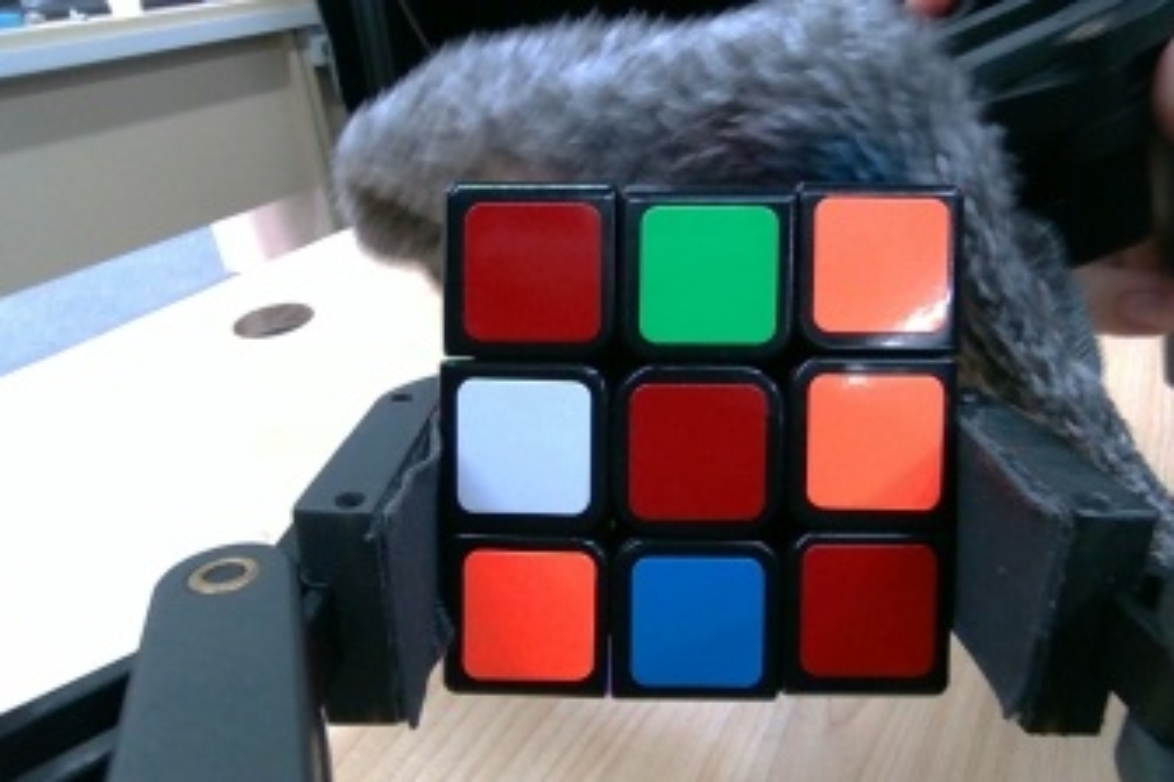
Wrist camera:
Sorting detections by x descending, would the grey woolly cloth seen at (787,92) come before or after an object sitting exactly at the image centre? before
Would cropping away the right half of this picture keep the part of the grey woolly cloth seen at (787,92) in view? no
